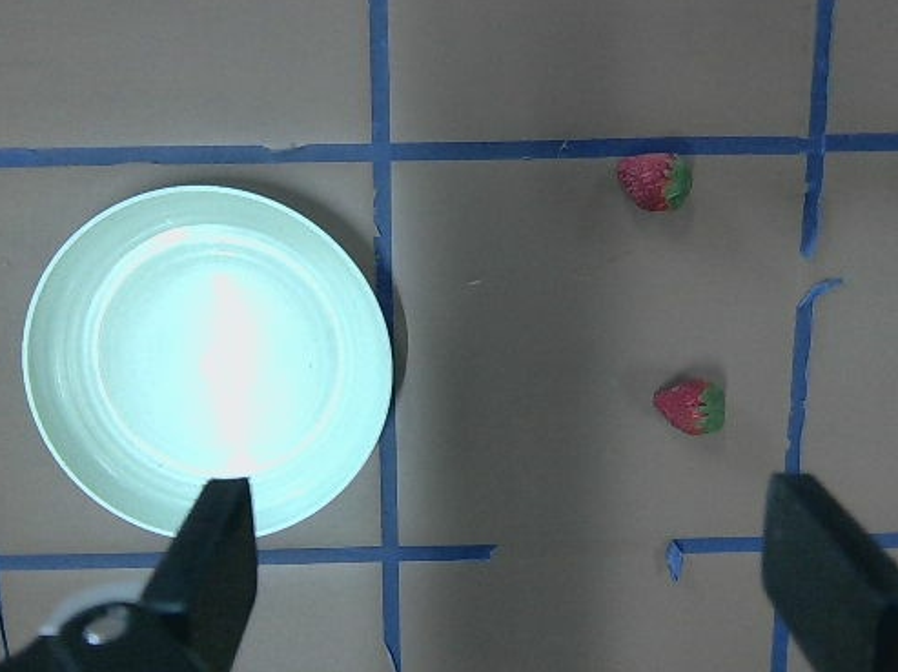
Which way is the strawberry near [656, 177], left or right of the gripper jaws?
right

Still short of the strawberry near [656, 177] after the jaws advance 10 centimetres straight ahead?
yes

